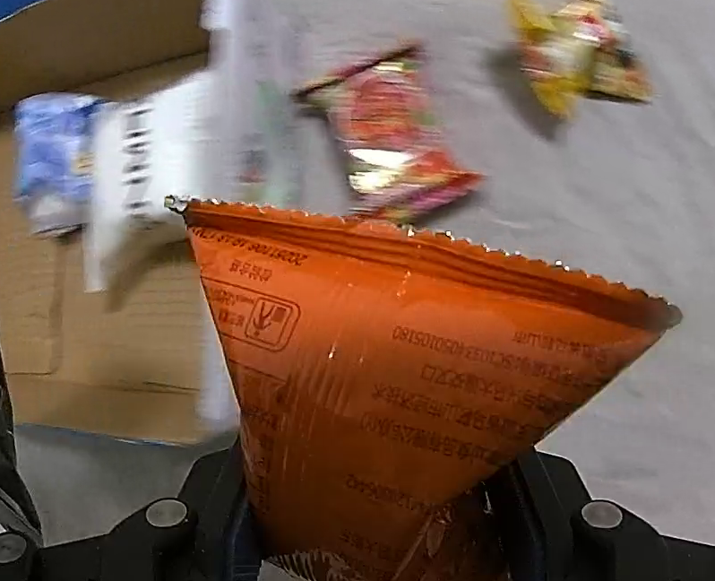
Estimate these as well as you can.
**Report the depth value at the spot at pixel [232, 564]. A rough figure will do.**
7 centimetres

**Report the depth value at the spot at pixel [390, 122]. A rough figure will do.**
30 centimetres

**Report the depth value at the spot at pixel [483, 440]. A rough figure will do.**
7 centimetres

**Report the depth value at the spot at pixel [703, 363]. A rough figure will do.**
27 centimetres

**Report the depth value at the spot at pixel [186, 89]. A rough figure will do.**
29 centimetres

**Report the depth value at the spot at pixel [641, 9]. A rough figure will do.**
28 centimetres

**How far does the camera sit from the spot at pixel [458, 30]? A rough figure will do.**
31 centimetres

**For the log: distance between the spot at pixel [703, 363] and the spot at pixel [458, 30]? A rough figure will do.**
25 centimetres

